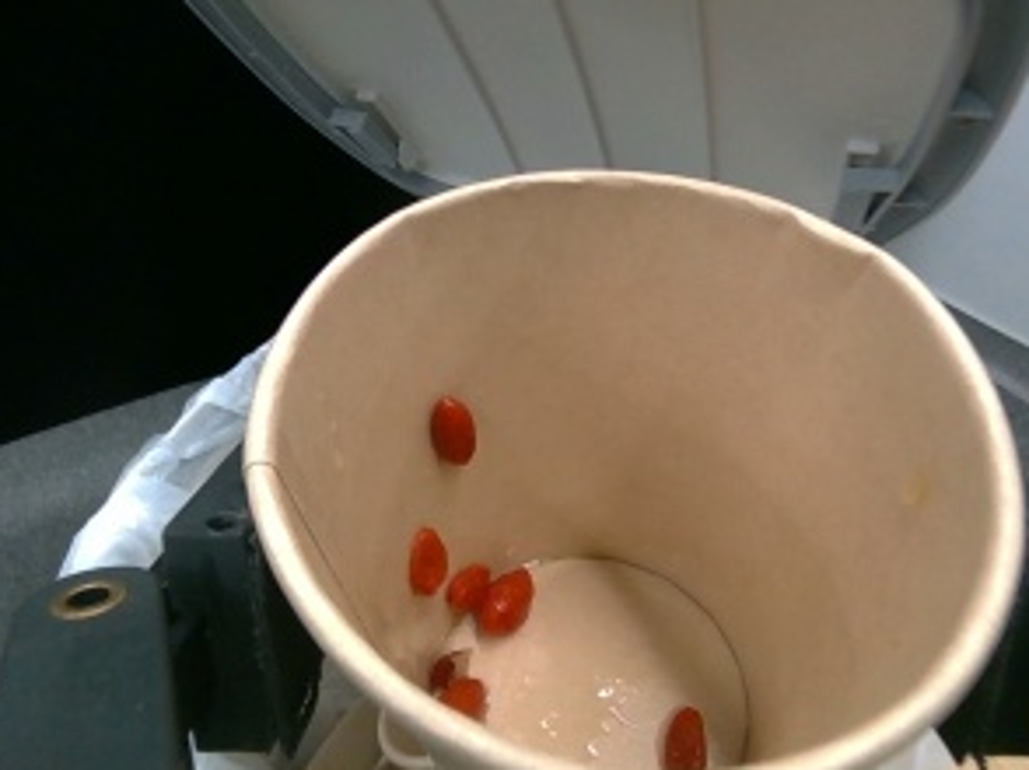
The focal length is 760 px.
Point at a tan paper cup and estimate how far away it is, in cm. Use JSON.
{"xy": [719, 379], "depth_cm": 12.5}
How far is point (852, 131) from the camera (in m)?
0.18
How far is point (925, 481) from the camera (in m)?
0.08
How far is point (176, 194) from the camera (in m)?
1.10
